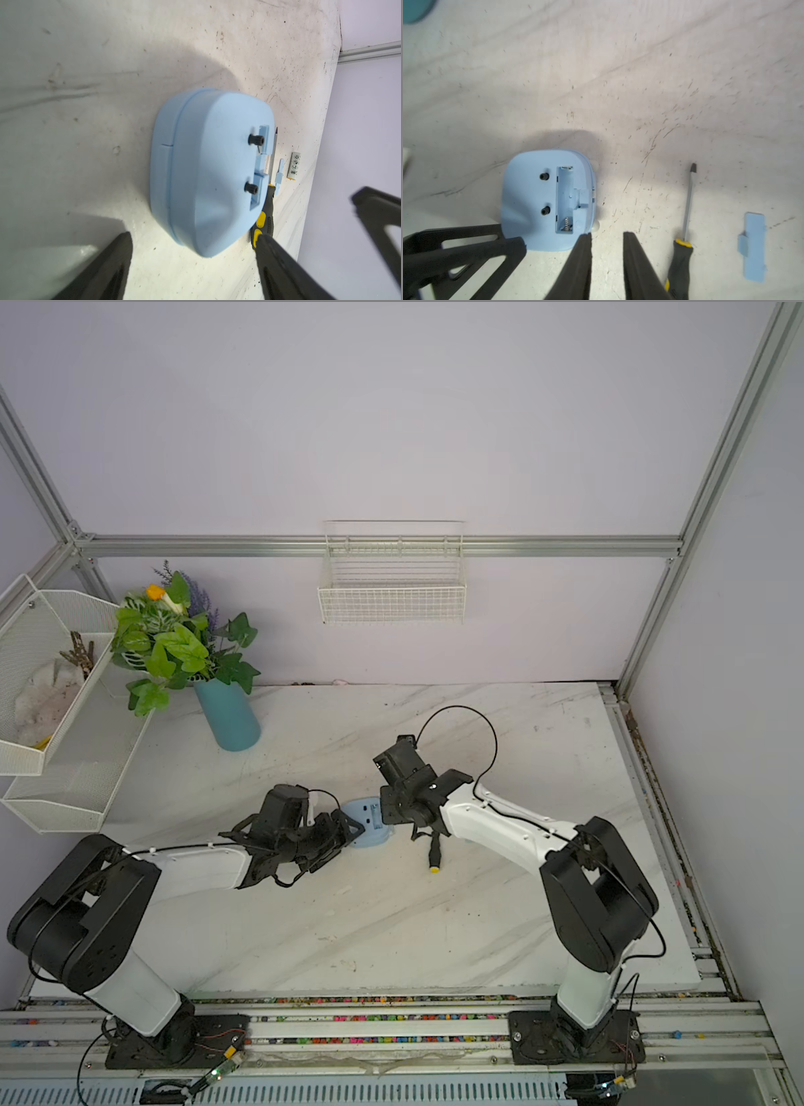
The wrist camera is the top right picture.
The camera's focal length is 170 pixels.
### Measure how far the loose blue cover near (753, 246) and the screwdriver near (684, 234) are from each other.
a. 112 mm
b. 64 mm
b.

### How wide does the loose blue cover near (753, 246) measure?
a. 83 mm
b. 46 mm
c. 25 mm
c.

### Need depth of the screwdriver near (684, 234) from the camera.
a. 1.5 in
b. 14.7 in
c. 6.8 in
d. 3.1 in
c.

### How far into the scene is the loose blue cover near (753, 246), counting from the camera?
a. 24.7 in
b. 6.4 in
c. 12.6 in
b.

